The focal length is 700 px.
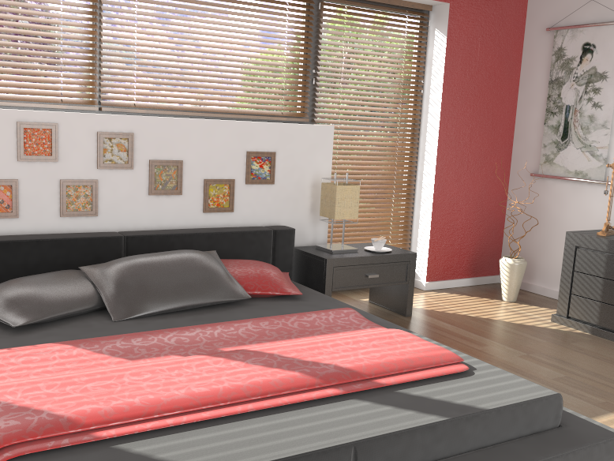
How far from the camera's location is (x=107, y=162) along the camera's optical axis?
12.5 feet

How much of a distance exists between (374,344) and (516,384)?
1.80 ft

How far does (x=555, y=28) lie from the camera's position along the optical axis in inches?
205

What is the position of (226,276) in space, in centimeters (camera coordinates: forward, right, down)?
(346, -40, 23)

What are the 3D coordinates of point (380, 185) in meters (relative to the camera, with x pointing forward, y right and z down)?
(5.21, 0.55, -0.33)

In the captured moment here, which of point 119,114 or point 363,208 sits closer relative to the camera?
point 119,114

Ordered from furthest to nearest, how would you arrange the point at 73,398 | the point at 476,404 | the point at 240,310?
the point at 240,310, the point at 476,404, the point at 73,398

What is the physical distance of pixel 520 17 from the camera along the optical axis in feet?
17.8

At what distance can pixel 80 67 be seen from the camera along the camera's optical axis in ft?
13.0

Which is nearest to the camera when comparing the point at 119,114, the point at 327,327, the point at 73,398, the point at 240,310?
the point at 73,398

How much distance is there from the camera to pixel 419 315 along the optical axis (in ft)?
15.2

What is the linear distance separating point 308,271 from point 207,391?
7.11 feet

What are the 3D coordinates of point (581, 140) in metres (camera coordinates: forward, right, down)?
(5.07, 1.96, -0.64)

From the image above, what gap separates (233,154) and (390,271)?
1.23m

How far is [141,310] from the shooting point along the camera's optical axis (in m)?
3.12

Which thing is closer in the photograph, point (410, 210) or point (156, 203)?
point (156, 203)

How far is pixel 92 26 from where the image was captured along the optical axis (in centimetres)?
392

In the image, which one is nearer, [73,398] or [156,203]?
[73,398]

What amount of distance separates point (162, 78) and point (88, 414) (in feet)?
8.63

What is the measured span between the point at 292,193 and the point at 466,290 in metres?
1.77

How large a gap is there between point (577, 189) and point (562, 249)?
1.51ft

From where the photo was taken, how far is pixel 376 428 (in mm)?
2120

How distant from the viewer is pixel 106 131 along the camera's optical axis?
3.77m
